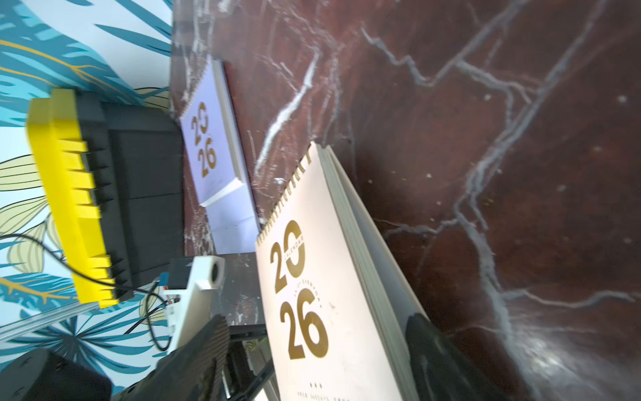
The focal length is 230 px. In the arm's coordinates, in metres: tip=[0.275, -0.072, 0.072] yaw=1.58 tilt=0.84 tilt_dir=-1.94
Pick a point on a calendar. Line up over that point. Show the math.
Calendar: at (330, 277)
Spot straight below the gripper: (346, 304)
Gap right in the image: about -0.015 m
Gap up in the image: about 0.005 m
Image right, in the arm's axes = (cos(yaw), sin(yaw)) = (cos(1.58), sin(1.58)) = (-0.009, 1.000)
Image up, in the arm's axes = (-sin(yaw), cos(yaw)) = (-1.000, -0.009)
Move = gap right * image right + gap up * image up = -0.015 * (-0.009, 1.000) + 0.005 * (-1.000, -0.009) = (-0.005, -0.015) m
Target = tip + move = (0.275, -0.072) + (-0.005, -0.015) = (0.270, -0.087) m
Distance to move = sqrt((-0.005)^2 + (-0.015)^2) = 0.016 m
Already lined up (within 0.02 m)? 0.016 < 0.02, so yes
